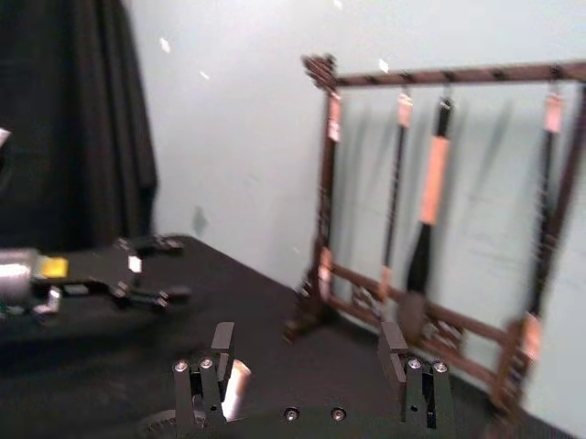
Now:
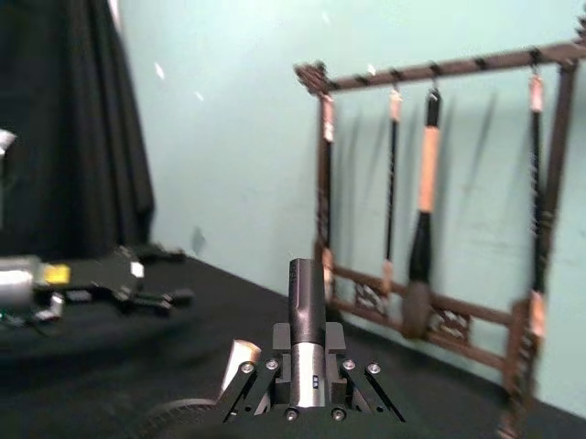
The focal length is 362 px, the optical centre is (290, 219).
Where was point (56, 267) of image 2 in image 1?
[54, 260]
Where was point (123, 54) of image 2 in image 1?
[127, 23]
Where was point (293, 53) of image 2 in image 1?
[301, 39]
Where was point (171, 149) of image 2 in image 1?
[175, 127]
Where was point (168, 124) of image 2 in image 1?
[172, 101]
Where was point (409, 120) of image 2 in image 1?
[418, 124]
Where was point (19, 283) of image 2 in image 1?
[17, 276]
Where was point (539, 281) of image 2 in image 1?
[536, 302]
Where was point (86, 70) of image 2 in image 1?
[89, 40]
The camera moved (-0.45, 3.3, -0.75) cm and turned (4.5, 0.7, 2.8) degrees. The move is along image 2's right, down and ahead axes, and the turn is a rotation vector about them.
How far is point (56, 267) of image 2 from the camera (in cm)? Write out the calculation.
Match in image 1: (54, 260)
Lens distortion: small
With the camera's turn undone = (54, 260) rotated by (-4.5, -0.7, -2.8) degrees = (47, 301)
Parallax in y = 301 - 267 = 34 px
Pixels from centre = 301 - 219 = 82 px
Depth = (focal length * move down - pixels from centre * move ahead) / parallax = (362 * 3.3 - 82 * (-0.75)) / 34 = (1194.6 - (-61.5)) / 34 = 1256.1 / 34 = 36.9 cm
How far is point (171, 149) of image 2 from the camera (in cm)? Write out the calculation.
Match in image 1: (175, 127)
Lens distortion: small
With the camera's turn undone = (175, 127) rotated by (-4.5, -0.7, -2.8) degrees = (168, 162)
Parallax in y = 162 - 149 = 13 px
Pixels from centre = 162 - 219 = -57 px
Depth = (focal length * move down - pixels from centre * move ahead) / parallax = (362 * 3.3 - (-57) * (-0.75)) / 13 = (1194.6 - 42.75) / 13 = 1151.85 / 13 = 88.6 cm
